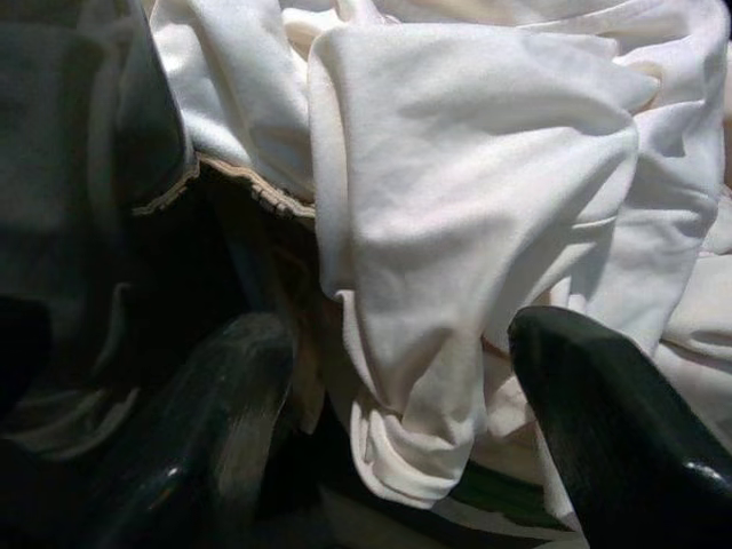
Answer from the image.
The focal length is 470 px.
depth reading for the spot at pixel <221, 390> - 2.7 inches.
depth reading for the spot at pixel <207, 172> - 6.6 inches.
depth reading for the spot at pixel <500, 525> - 15.8 inches.
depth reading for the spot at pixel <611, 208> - 5.7 inches.
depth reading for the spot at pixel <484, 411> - 6.1 inches.
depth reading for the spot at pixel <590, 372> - 2.9 inches.
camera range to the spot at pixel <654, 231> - 6.5 inches.
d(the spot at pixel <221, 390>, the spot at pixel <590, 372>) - 2.3 inches.
